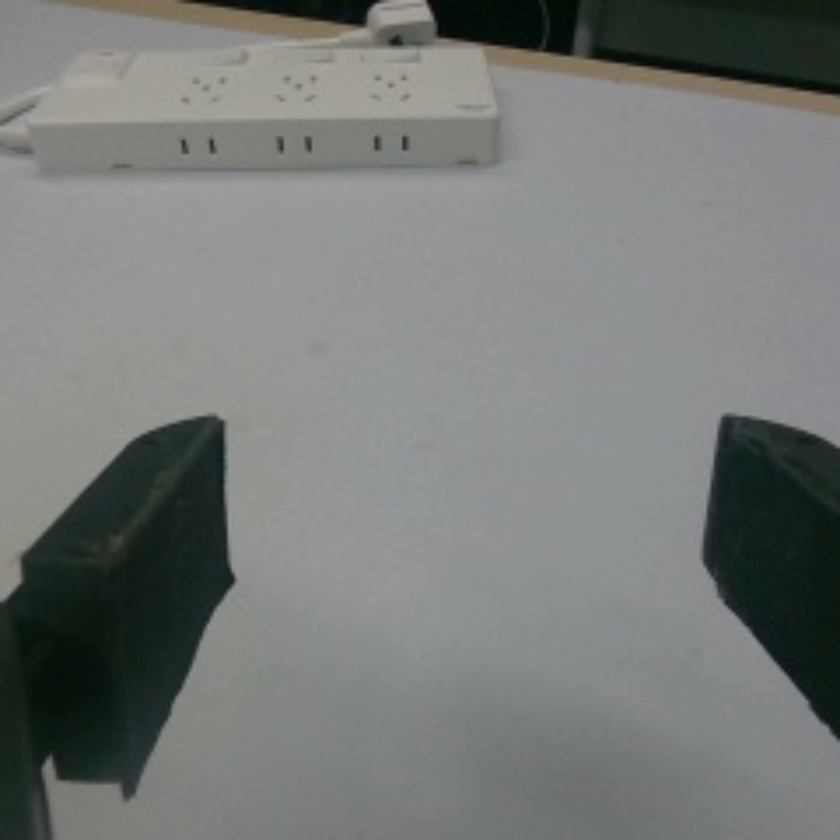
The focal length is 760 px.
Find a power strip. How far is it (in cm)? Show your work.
Location: (281, 106)
Edges: (29, 110), (495, 105)
Apparent size = sqrt((495 - 29)^2 + (110 - 105)^2) = 466 px
Physical size ≈ 21.3 cm
Depth = focal length * physical size / apparent size = 760 * 21.3 / 466 = 34.7 cm
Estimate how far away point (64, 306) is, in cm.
27.9
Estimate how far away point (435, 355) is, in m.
0.26
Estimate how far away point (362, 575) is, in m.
0.20
